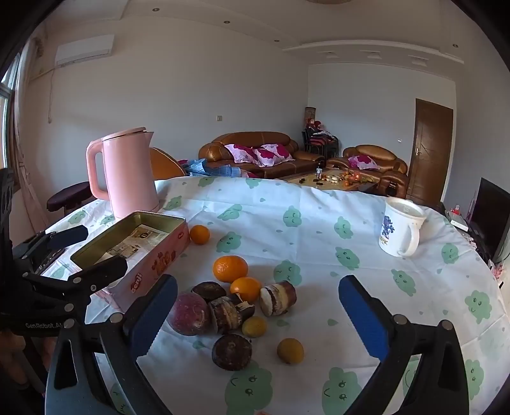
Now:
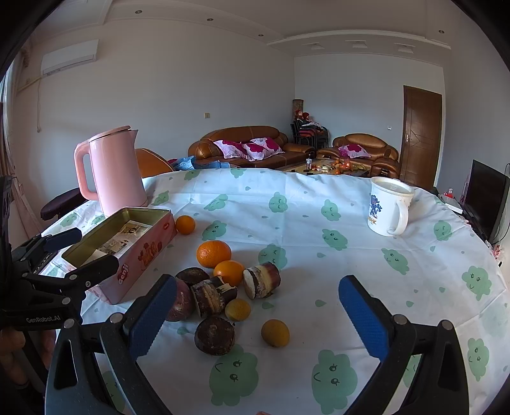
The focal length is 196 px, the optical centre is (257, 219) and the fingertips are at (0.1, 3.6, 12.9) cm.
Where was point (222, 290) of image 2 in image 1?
[240, 308]
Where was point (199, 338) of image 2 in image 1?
[217, 355]
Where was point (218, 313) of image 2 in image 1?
[235, 329]
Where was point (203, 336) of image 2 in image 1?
[221, 353]
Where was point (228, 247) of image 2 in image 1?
[245, 262]
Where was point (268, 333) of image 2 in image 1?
[284, 351]
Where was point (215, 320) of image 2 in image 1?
[234, 337]
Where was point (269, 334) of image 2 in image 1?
[284, 351]
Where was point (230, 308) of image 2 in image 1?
[247, 325]
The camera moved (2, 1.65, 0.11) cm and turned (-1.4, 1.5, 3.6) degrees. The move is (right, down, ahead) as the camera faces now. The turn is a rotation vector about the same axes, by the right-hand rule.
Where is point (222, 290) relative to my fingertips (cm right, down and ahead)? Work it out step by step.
Same point in image 1: (240, 308)
Lens distortion: too large to triangulate
Estimated depth: about 19.5 cm
Right of the camera: about -3.7 cm
Down from the camera: about 7.5 cm
Offset = (right, down, depth) - fingertips = (-3.7, 7.5, 19.5) - (0.1, 3.6, 12.9) = (-3.8, 3.9, 6.6) cm
Would closing now pinch that exact spot? no
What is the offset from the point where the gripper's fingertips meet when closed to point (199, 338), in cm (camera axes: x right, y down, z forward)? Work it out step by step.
Same point in image 1: (217, 355)
Lens distortion: too large to triangulate
Estimated depth: about 15.4 cm
Right of the camera: about -5.5 cm
Down from the camera: about 11.2 cm
Offset = (right, down, depth) - fingertips = (-5.5, 11.2, 15.4) - (0.1, 3.6, 12.9) = (-5.6, 7.6, 2.5) cm
Would closing now pinch that exact spot? no
